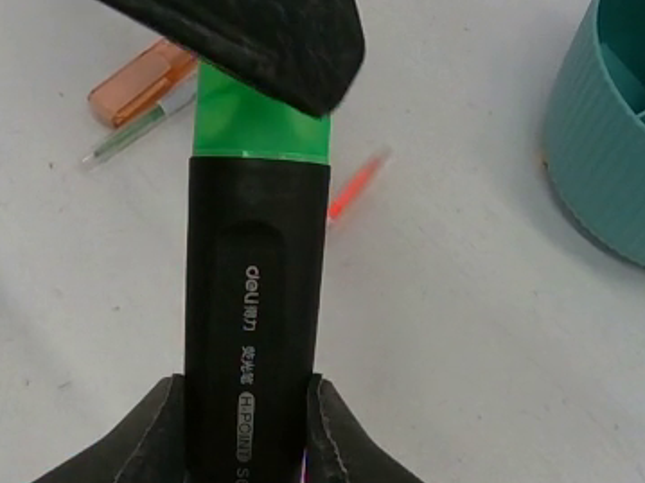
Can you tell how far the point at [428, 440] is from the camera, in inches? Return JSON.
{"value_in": 12.5}

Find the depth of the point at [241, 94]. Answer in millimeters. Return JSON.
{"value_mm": 133}

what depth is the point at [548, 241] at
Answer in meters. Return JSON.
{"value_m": 0.366}

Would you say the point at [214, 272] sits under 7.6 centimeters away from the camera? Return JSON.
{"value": false}

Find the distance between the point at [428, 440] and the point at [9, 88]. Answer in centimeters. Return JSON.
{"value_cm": 30.4}

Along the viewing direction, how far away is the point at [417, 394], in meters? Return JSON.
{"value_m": 0.327}

